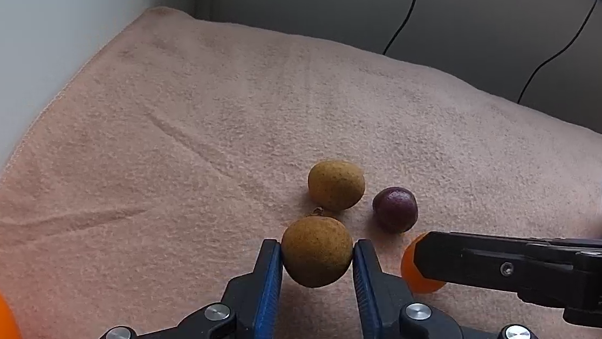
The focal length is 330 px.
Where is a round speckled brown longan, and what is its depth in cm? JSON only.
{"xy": [316, 244], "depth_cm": 10.9}
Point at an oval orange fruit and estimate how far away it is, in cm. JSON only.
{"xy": [409, 269], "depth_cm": 13.2}
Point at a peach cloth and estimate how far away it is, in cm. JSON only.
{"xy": [145, 188], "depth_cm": 14.5}
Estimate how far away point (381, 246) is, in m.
0.158
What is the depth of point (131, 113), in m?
0.173
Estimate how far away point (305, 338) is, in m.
0.118
